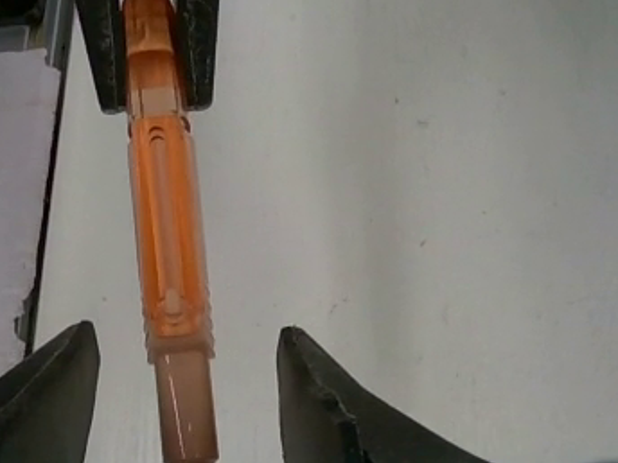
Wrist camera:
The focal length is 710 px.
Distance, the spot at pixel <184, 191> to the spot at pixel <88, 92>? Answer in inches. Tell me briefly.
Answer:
The spot at pixel <184, 191> and the spot at pixel <88, 92> are 11.7 in apart.
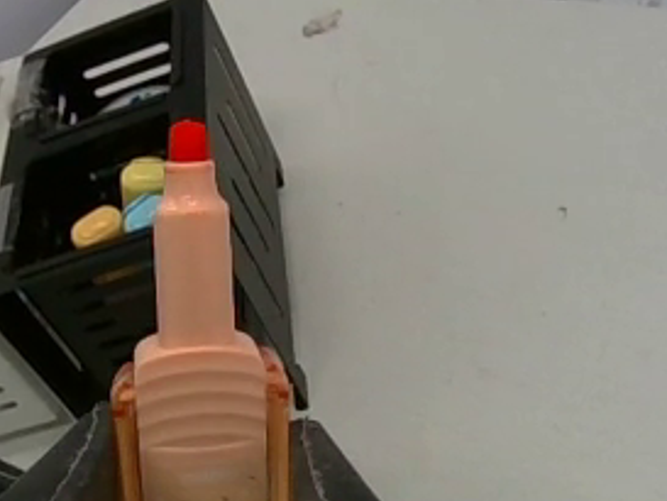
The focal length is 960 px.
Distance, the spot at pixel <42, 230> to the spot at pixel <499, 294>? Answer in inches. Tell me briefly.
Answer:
The spot at pixel <42, 230> and the spot at pixel <499, 294> are 8.8 in apart.
